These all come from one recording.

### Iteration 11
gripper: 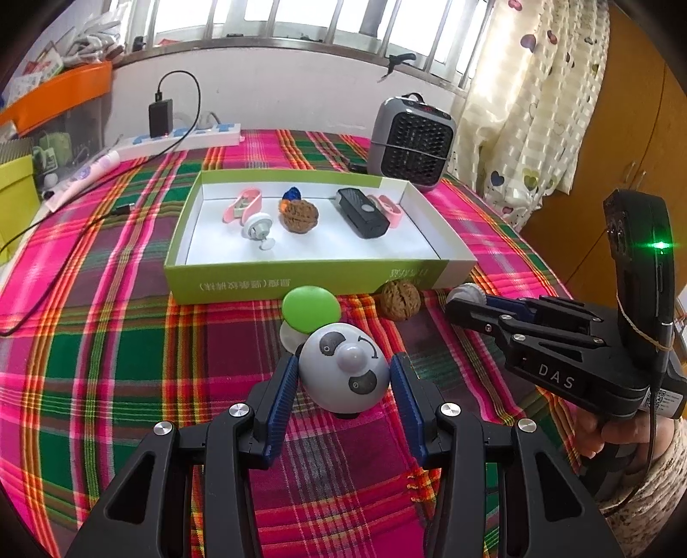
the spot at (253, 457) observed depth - 63 millimeters

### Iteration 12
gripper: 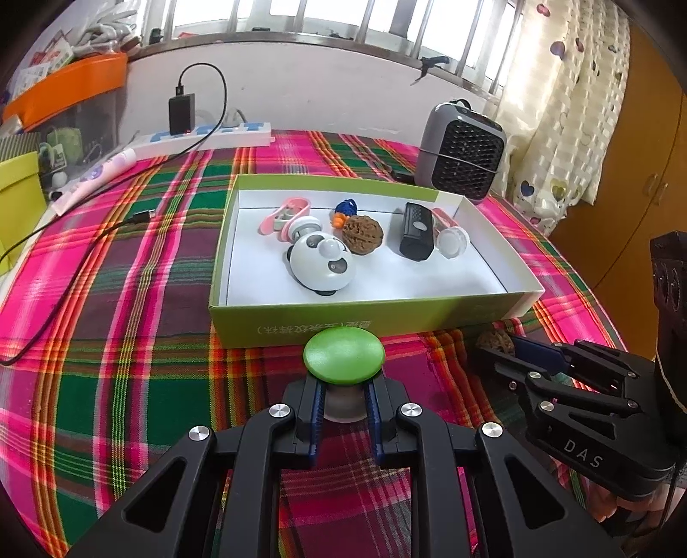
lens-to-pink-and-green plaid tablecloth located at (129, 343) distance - 117 millimeters
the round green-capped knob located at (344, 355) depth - 103 millimeters
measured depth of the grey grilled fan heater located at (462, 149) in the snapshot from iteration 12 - 268 millimeters
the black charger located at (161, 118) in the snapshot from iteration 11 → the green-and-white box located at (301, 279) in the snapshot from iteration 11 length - 419 millimeters
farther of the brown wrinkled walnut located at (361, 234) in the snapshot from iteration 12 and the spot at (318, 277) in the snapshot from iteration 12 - The brown wrinkled walnut located at (361, 234) in the snapshot from iteration 12
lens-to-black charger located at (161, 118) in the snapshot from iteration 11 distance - 294 millimeters
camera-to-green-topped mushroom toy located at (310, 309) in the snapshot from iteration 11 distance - 145 millimeters
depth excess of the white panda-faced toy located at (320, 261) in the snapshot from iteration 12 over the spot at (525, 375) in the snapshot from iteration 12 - 52 millimeters
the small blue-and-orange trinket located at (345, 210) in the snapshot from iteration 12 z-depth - 219 millimeters
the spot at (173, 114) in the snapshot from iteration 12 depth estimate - 275 millimeters
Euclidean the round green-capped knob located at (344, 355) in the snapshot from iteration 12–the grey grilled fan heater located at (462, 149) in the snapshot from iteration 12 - 297 millimeters
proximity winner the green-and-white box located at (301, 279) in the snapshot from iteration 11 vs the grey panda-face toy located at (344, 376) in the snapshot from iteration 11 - The grey panda-face toy
